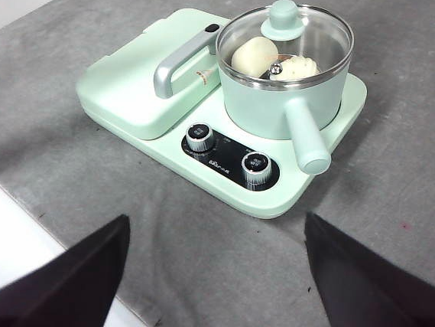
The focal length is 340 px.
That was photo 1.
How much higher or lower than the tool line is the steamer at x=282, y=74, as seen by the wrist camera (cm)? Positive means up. 0.4
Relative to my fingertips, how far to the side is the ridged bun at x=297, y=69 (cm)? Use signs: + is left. -9.1
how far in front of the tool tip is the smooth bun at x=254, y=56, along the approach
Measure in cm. 32.2
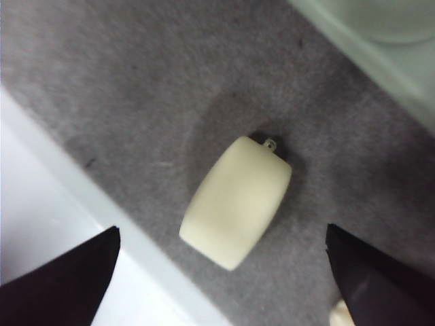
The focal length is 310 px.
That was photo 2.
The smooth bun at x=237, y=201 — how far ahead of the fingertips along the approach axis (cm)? 2.4
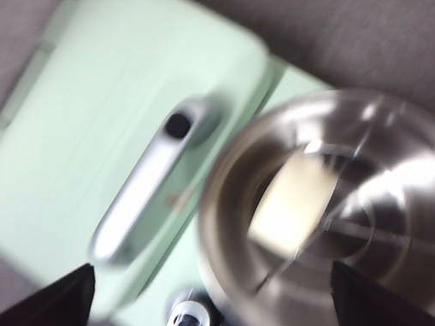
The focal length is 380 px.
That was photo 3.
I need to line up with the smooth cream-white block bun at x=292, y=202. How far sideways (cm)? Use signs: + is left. -4.7
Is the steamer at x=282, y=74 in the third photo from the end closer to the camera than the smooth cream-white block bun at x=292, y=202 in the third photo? no
